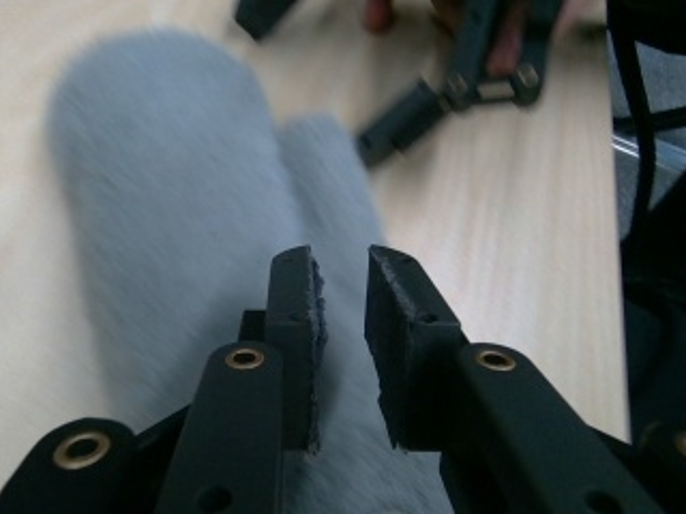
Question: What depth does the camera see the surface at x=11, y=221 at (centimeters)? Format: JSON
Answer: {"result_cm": 14.9}

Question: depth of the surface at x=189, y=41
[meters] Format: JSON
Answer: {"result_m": 0.197}

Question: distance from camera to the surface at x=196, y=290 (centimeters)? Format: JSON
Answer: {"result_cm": 14.8}

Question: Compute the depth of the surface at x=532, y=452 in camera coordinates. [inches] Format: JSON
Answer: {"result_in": 2.2}

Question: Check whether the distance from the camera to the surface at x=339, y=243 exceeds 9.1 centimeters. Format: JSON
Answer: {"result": true}

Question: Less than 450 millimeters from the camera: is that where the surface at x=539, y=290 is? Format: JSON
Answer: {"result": true}

